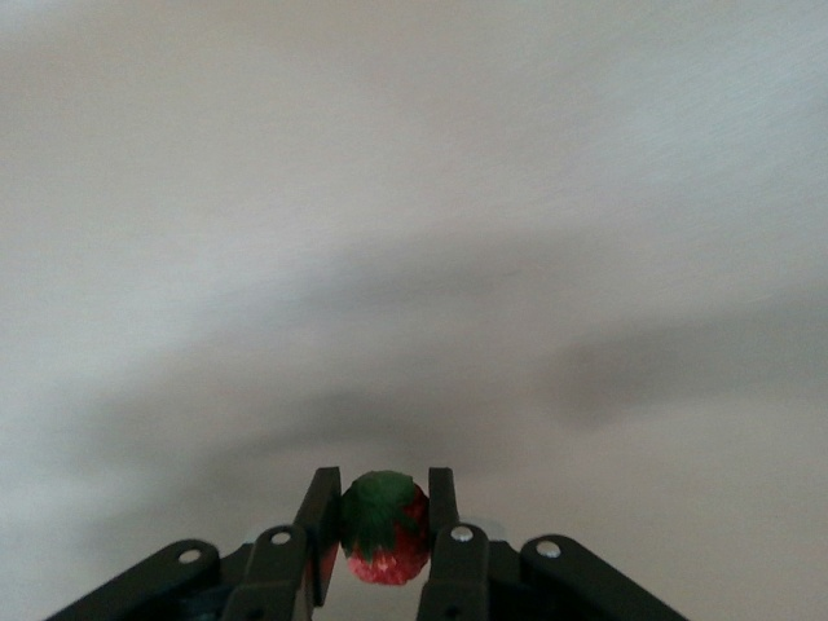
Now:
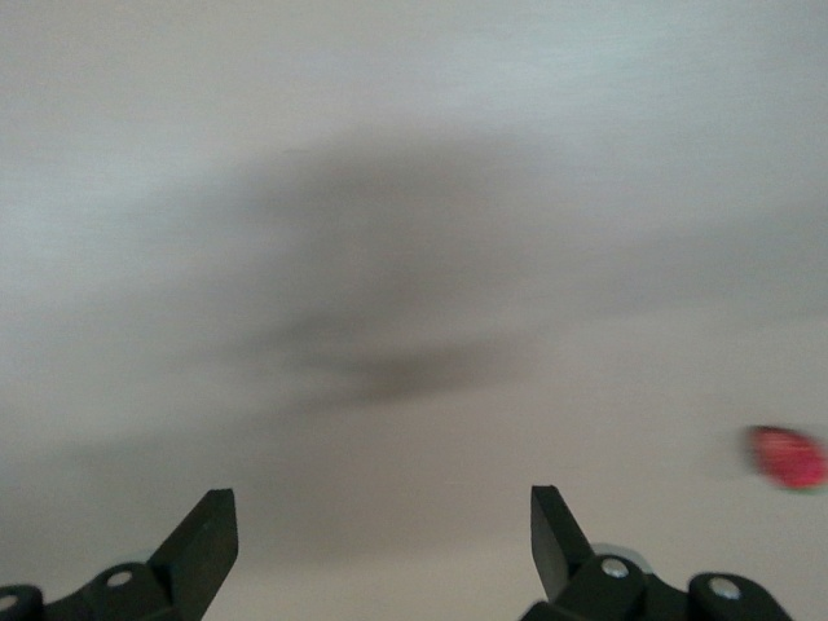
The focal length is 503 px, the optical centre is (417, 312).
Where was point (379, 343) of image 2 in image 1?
out of view
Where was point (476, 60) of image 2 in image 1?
out of view
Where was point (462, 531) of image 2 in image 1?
out of view
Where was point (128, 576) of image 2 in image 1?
on the gripper
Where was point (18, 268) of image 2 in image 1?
[613, 212]
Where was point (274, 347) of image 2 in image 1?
out of view
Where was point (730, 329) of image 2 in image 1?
out of view
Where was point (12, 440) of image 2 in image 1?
[517, 466]
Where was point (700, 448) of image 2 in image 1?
out of view
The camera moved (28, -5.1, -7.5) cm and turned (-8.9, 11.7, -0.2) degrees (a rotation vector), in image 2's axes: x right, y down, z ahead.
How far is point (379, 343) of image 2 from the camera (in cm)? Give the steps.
In image 1: out of view, so can't triangulate
Depth by eye ≈ 29.0 cm
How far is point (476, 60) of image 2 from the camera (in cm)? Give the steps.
In image 1: out of view, so can't triangulate
Depth by eye ≈ 23.2 cm
